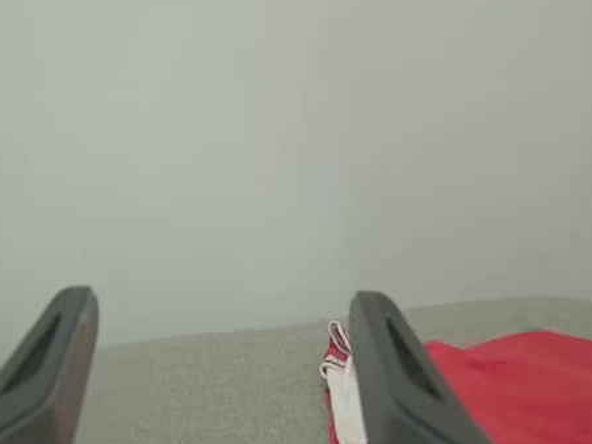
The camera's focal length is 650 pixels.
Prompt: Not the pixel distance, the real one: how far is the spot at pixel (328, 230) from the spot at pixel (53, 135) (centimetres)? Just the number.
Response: 31.3

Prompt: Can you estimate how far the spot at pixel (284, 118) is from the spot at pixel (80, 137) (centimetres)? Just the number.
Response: 21.1

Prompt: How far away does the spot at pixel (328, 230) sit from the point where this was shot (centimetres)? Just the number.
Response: 72.9

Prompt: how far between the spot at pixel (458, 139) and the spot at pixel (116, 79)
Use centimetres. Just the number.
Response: 37.2

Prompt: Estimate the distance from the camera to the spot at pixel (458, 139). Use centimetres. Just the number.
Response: 72.5

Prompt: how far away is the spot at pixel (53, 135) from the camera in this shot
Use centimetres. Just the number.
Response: 63.7

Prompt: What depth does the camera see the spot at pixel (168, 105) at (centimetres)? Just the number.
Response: 65.1

